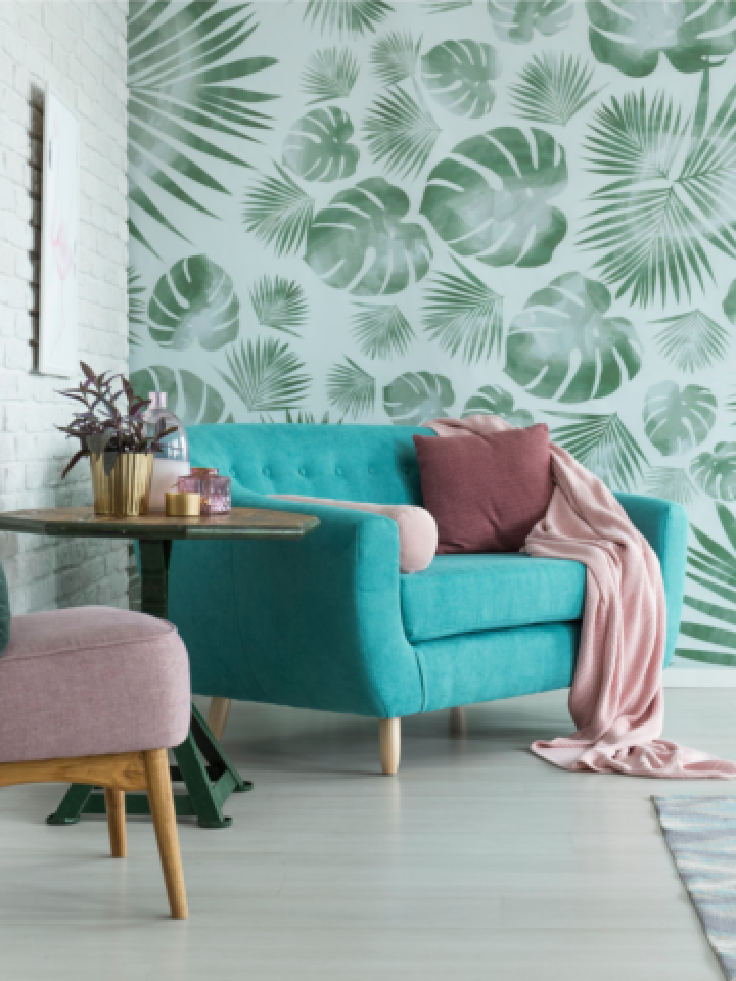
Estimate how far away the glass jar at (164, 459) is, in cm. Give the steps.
Edges: (156, 391), (162, 512)
True span ≈ 26.3 cm
Span in the image = √((162 − 156)² + (512 − 391)²) = 121 px
Focal length ≈ 1170 px
Depth = focal length × true span / span in the image = 1170 × 26.3 / 121 = 254.3 cm
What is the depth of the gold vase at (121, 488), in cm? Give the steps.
Edges: (89, 458), (154, 458)
True span ≈ 13.4 cm
Span in the image = 154 − 89 = 65 px
Depth = focal length × true span / span in the image = 1170 × 13.4 / 65 = 241.2 cm
